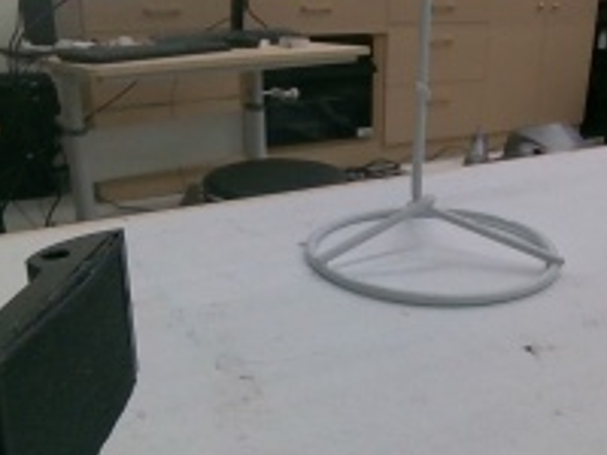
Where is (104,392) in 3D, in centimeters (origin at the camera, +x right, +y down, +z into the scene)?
(-2.6, 2.2, 8.8)

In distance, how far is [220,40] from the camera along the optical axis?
1781 millimetres

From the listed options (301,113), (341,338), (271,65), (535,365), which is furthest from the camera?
(301,113)

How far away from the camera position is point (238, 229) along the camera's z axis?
41.7 centimetres

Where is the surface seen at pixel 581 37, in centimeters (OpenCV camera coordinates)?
(124.6, -85.0, 291.6)

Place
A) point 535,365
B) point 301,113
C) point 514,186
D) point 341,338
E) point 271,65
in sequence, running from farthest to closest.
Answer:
point 301,113 > point 271,65 > point 514,186 > point 341,338 > point 535,365

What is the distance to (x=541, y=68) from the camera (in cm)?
287.7

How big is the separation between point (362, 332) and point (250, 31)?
70.00 inches

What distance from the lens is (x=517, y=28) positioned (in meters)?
2.773

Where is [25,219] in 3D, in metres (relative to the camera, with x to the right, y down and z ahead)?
(-1.042, -0.028, 2.510)

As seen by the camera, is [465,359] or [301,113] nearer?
[465,359]

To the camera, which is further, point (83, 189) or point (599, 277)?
point (83, 189)

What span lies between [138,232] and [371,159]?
2.029 metres

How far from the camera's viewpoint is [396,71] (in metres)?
2.418

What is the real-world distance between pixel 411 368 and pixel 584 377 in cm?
6.6

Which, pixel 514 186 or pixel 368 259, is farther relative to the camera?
pixel 514 186

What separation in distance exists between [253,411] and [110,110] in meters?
2.088

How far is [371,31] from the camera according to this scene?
7.748ft

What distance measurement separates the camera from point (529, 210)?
442 mm

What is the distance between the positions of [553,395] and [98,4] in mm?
2494

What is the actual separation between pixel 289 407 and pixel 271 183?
44.44 inches

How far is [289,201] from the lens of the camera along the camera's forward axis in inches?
18.51

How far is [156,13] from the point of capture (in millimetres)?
2499
